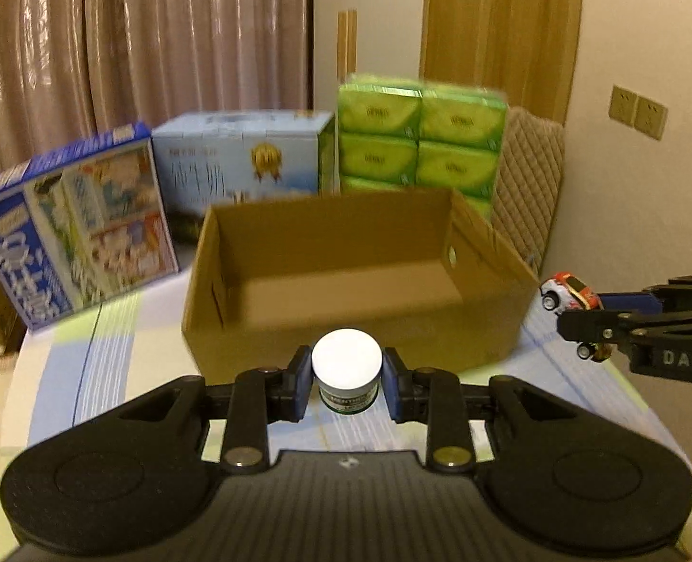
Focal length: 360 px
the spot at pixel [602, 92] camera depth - 63.6 cm
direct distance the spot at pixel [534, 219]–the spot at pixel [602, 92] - 40.7 cm
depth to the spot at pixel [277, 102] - 128.8 cm
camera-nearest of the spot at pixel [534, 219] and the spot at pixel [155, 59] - the spot at pixel [534, 219]
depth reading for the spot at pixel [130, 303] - 45.0 cm
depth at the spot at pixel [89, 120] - 98.7 cm
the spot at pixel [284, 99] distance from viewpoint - 130.2 cm
